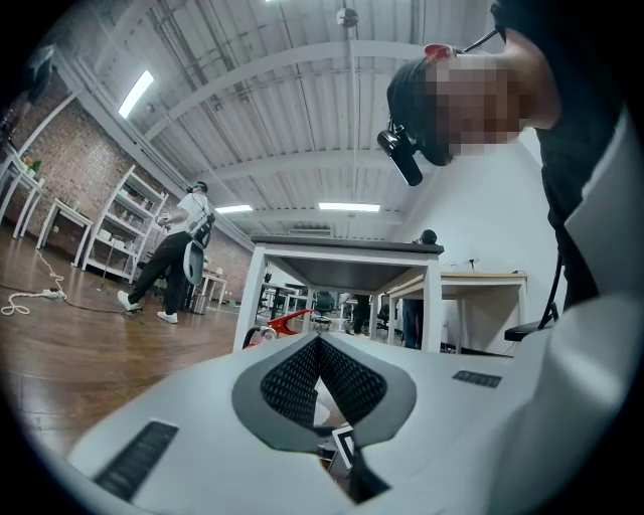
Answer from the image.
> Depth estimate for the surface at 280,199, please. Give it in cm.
The surface at 280,199 sits about 376.6cm away.
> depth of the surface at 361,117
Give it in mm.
Its depth is about 1682mm.
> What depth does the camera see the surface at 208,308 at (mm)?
2680mm.
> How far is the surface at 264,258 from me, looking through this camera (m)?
Looks like 0.616m.
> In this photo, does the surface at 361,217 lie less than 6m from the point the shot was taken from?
yes
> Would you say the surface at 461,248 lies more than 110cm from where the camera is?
yes
